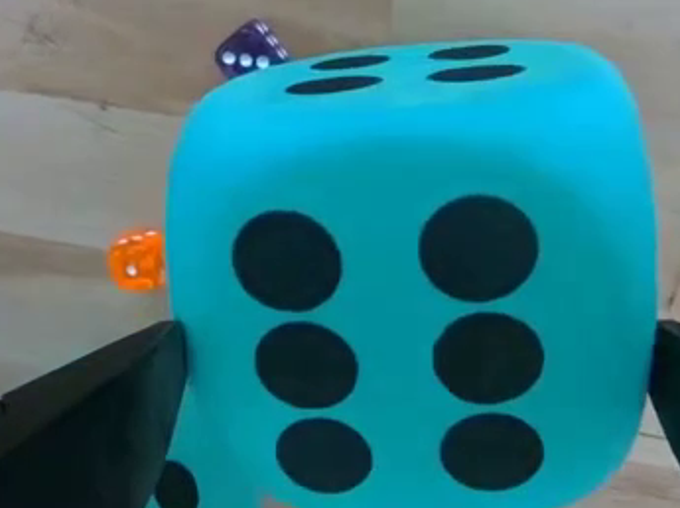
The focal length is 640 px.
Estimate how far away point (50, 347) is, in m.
0.207
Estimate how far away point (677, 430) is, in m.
0.098
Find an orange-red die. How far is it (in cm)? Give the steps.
Position in the image: (138, 268)
Edges: (136, 231), (136, 290)
Apparent span = 290 - 231 = 59 px
Physical span ≈ 1.7 cm
Depth = focal length * physical span / apparent span = 640 * 1.7 / 59 = 18.4 cm
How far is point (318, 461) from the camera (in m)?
0.112
